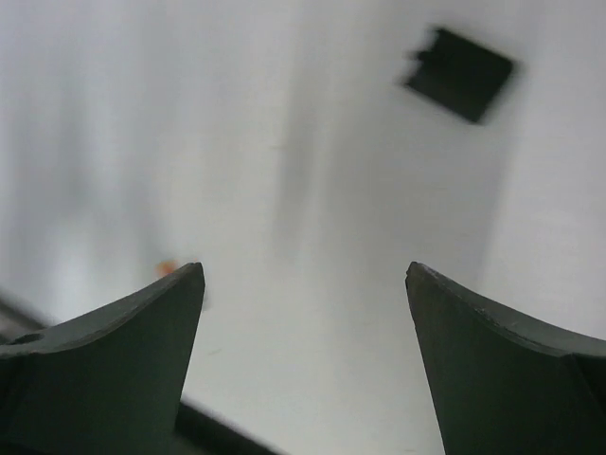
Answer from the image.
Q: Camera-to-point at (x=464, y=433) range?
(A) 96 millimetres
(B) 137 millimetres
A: A
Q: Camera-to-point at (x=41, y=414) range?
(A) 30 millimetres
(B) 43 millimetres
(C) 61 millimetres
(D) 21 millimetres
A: C
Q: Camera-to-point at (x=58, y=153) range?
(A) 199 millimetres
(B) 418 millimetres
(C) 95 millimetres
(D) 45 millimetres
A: B
